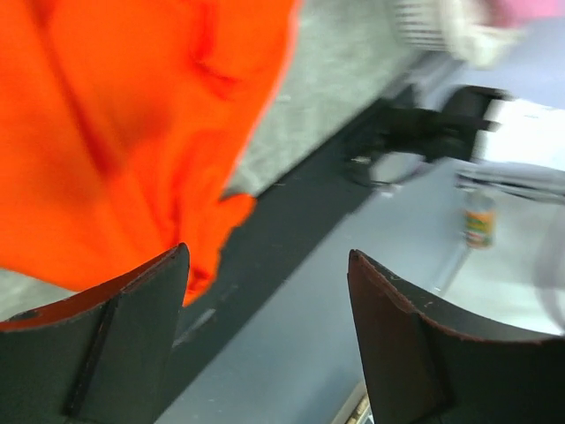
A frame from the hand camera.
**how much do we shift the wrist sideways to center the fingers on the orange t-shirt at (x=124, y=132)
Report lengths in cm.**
11.0 cm left

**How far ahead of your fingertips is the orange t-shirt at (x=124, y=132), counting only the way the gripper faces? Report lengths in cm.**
12.2 cm

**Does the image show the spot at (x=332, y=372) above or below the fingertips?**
below

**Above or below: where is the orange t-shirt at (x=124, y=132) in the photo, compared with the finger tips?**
above

